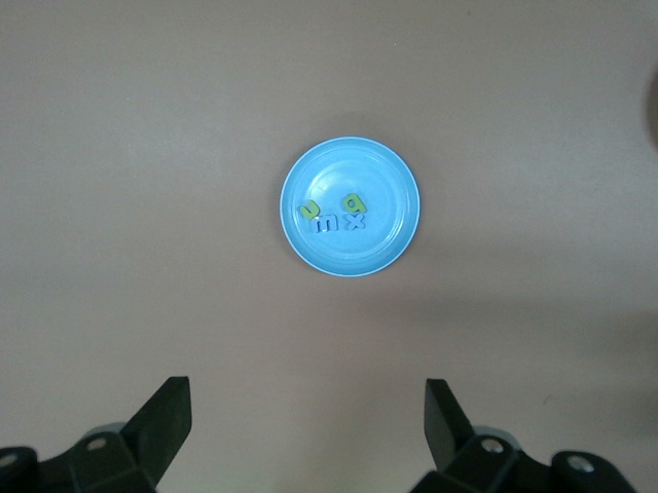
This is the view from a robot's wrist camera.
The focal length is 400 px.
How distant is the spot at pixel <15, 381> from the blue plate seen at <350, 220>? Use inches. 23.3 inches.
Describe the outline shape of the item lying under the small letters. It is round.
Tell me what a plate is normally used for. A plate is normally used for serving or holding food.
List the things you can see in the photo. There is a blue plate with four small letters on it, two black gripper fingers, and a plain greyish surface.
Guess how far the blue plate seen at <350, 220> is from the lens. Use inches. 23.2 inches.
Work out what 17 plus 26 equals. 17 plus 26 equals 43.
